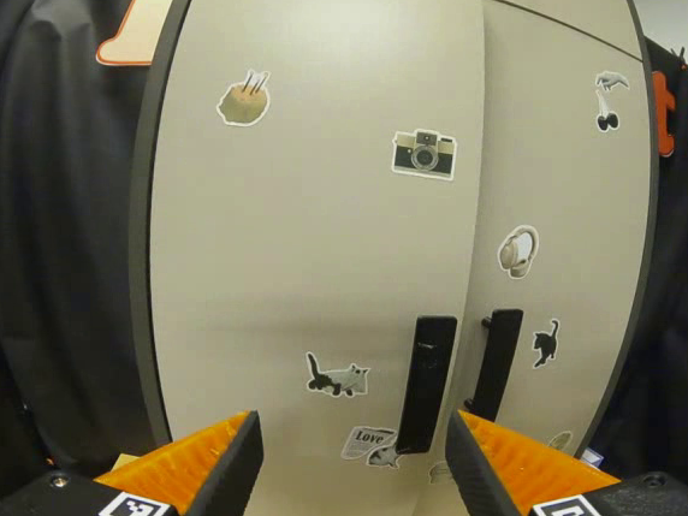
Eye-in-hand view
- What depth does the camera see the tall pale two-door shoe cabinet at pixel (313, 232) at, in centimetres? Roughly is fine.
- I'd estimate 29 cm.
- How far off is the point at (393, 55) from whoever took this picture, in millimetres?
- The depth is 267 mm.
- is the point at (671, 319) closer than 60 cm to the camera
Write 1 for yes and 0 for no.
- 0
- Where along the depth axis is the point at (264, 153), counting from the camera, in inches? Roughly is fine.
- That's 11 in.
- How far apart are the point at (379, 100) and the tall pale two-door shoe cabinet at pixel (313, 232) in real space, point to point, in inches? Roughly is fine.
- Around 5 in, point to point.
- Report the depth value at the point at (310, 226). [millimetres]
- 285 mm from the camera.
